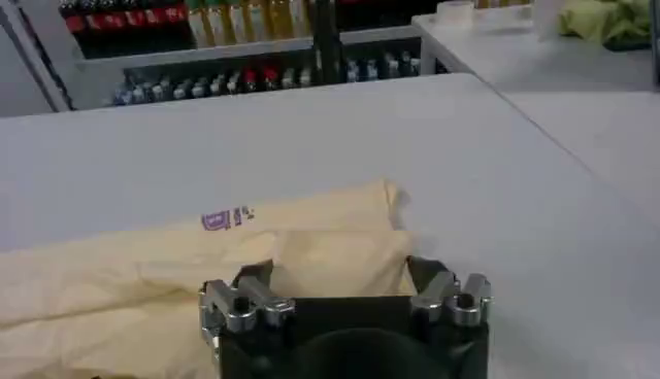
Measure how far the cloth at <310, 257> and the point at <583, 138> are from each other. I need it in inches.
I'd say 13.4in.
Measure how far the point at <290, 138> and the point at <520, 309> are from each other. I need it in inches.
I'd say 12.5in.
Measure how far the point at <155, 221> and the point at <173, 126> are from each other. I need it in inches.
I'd say 9.2in.
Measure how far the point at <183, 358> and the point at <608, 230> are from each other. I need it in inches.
I'd say 12.6in.
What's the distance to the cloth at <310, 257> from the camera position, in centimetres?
Roughly 25.1cm.
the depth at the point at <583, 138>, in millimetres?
It's 379mm away.
